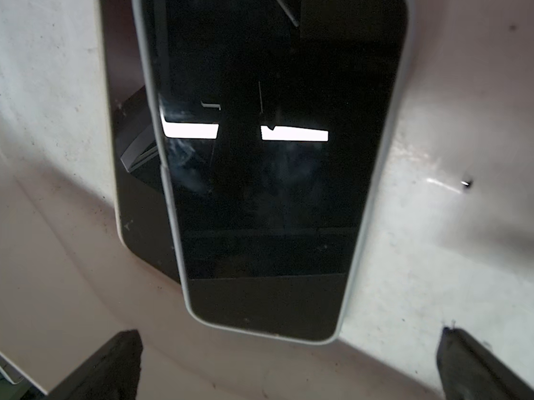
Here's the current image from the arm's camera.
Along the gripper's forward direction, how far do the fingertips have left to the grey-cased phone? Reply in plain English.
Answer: Counting only the direction the gripper points, the grey-cased phone is ahead of the jaw tips by 34 mm.
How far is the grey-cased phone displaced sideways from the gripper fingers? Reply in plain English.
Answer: Compared with the fingertips, the grey-cased phone sits off to the side by 6 mm left.
